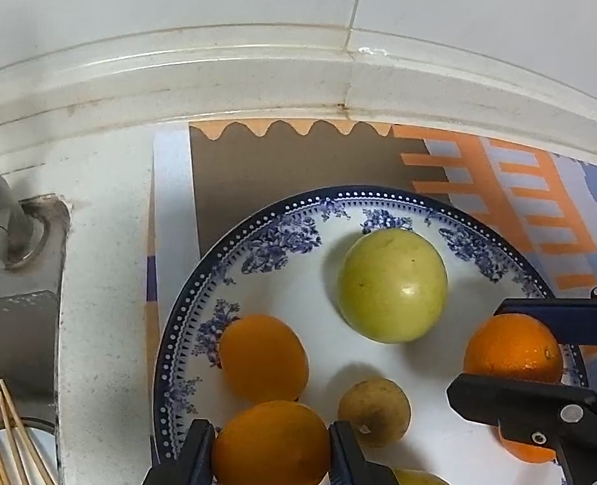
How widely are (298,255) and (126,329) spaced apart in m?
0.086

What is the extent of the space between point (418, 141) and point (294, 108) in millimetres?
87

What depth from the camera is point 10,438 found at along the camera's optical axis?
0.227 m

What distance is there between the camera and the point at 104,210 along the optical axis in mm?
200

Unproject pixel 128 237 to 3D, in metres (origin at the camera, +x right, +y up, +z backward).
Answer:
(-0.086, 0.005, -0.192)

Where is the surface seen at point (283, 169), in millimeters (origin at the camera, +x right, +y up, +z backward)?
(-8, 42, -226)

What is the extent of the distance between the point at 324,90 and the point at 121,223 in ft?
0.527

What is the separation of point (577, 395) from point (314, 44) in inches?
9.52

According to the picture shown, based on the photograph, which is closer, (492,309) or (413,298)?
(413,298)

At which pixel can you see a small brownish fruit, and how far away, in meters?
[374,412], 0.131 meters

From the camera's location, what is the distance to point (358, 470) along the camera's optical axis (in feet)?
0.273

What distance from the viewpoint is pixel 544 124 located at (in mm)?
315

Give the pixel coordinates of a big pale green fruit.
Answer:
(392, 287)

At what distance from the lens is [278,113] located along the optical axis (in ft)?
0.825

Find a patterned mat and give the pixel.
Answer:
(566, 203)

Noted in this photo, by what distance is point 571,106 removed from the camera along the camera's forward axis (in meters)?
0.305

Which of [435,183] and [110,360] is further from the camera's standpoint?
[435,183]

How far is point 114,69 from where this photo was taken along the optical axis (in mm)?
212

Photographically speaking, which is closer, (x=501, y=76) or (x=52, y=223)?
(x=52, y=223)

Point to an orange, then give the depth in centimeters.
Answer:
[271, 453], 9.3 centimeters

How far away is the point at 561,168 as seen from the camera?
300 millimetres

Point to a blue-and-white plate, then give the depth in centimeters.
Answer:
[211, 274], 16.9 centimeters
